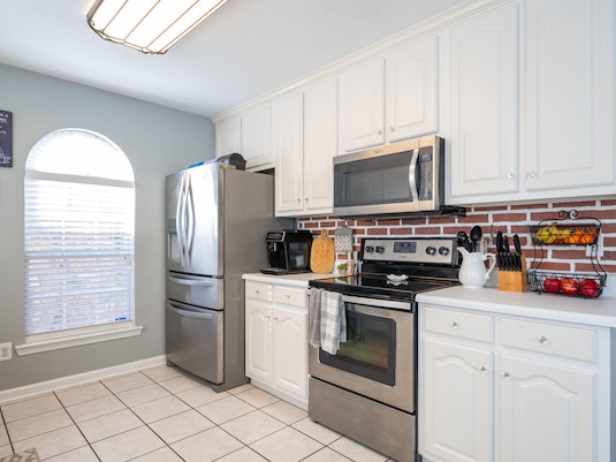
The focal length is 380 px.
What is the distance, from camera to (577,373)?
142 cm

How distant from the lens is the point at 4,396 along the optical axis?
2.68m

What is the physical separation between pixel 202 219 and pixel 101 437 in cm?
157

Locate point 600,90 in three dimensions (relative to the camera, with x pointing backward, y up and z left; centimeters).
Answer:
(-161, 59, -124)

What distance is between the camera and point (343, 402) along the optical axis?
2172 mm

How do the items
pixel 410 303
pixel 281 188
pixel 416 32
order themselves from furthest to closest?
1. pixel 281 188
2. pixel 416 32
3. pixel 410 303

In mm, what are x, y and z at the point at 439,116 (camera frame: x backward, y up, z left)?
(-2135, 641, -738)

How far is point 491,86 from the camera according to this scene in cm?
194

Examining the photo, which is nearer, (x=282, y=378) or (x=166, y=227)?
(x=282, y=378)

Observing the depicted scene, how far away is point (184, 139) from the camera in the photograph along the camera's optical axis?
370 cm

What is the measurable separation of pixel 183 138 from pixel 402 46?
7.47ft

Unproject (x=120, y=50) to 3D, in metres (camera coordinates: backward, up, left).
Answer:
(-2.49, 1.19, 1.23)

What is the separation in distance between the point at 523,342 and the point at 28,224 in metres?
3.30

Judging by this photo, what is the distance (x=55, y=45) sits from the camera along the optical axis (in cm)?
242

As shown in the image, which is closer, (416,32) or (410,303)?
(410,303)

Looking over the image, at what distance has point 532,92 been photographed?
71.0 inches

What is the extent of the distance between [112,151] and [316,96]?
1.85 meters

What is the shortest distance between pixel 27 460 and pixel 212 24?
8.49 ft

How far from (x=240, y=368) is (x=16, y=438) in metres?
1.42

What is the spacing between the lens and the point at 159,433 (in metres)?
2.25

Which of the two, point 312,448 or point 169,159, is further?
point 169,159

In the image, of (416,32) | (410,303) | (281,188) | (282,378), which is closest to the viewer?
(410,303)

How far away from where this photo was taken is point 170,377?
319 centimetres
